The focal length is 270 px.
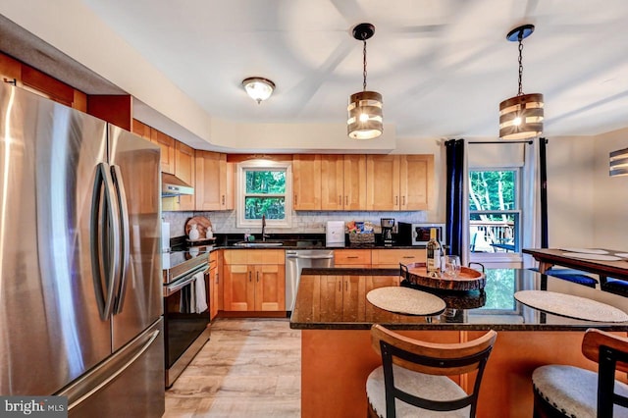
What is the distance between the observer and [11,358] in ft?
2.95

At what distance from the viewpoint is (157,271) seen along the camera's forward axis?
5.61ft

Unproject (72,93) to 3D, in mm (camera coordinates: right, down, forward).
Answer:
(-1507, -719, 1670)

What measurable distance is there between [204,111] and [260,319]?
102 inches

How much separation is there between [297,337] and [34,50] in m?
2.94

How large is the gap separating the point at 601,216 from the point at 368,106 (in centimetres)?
463

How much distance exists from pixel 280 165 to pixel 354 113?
2.46m

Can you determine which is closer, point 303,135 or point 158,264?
point 158,264

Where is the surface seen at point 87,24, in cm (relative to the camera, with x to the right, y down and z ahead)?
(-124, -101, 146)

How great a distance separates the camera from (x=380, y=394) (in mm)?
1096

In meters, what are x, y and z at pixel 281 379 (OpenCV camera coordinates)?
(-0.27, 1.42, 2.23)

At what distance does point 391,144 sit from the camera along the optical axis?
11.3 ft

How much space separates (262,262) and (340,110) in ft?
6.78

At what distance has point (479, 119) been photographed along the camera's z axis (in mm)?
3316

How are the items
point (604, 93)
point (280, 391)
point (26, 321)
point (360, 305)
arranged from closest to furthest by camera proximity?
point (26, 321) < point (360, 305) < point (280, 391) < point (604, 93)

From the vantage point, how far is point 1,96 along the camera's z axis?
2.88 feet

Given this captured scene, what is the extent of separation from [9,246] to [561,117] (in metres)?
4.77

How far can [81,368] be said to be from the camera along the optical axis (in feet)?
3.74

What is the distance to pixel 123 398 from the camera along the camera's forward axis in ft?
4.48

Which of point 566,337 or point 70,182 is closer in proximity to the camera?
point 70,182

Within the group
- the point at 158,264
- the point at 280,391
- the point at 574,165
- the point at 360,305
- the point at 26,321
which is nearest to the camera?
the point at 26,321

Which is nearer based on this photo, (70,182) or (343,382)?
(70,182)

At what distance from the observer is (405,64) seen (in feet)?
6.74
